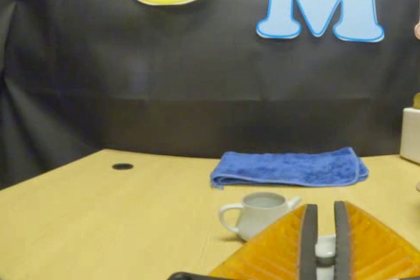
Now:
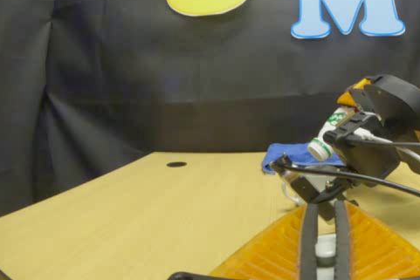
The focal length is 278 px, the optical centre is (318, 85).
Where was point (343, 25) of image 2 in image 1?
[315, 26]
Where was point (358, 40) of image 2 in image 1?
[330, 44]
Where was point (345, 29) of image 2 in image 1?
[317, 30]
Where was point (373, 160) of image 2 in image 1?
moved
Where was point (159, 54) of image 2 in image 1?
[114, 45]
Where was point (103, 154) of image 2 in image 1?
[54, 148]
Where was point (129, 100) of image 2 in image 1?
[81, 93]
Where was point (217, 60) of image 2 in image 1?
[173, 56]
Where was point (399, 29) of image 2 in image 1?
[377, 35]
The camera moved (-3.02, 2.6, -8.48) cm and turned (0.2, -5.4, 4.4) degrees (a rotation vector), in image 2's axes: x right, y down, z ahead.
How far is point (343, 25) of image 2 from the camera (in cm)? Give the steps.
In image 1: (315, 26)
Lens distortion: too large to triangulate
Estimated depth ≈ 87.8 cm
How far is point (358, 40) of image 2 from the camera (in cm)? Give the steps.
In image 1: (330, 44)
Lens distortion: too large to triangulate
Estimated depth ≈ 88.4 cm
